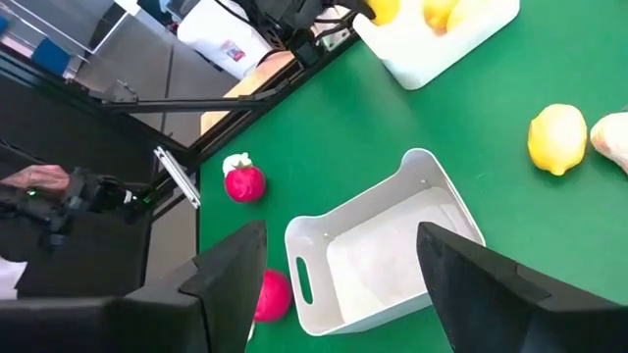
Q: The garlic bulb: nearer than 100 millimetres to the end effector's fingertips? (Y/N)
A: N
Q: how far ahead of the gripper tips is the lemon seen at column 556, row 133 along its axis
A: 195 millimetres
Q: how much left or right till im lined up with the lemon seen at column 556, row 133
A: 214 millimetres to the right
